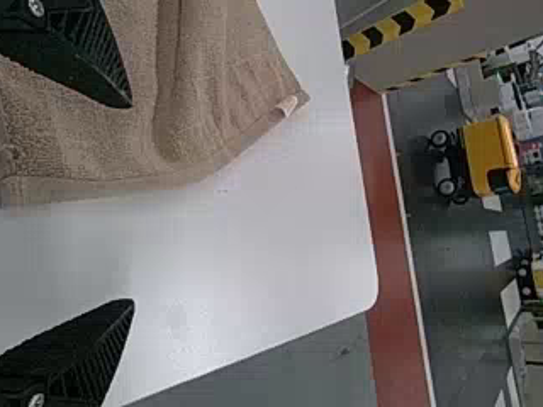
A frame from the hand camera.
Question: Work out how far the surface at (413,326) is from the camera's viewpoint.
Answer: Approximately 269.0 centimetres.

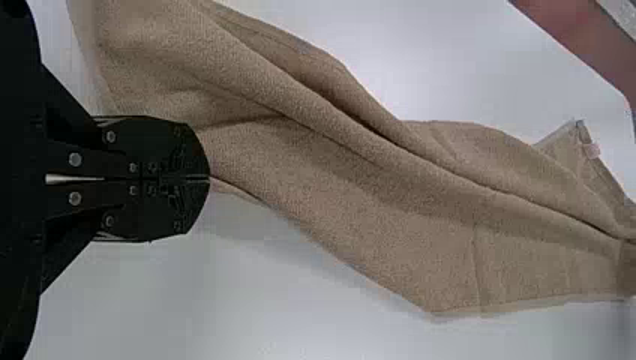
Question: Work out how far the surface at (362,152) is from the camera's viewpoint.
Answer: Approximately 30.0 centimetres.

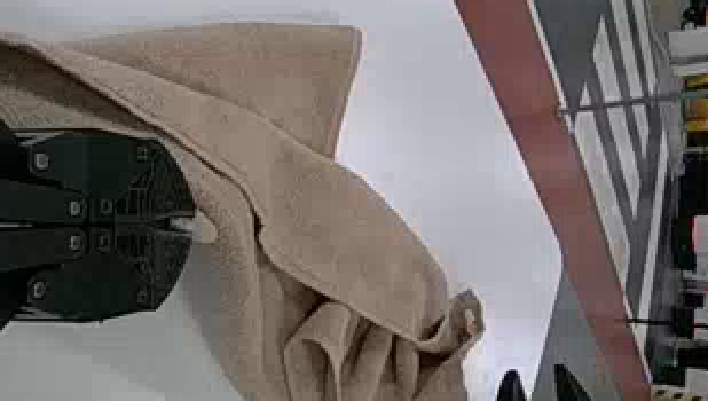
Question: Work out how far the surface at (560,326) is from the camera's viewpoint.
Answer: Approximately 346.4 centimetres.

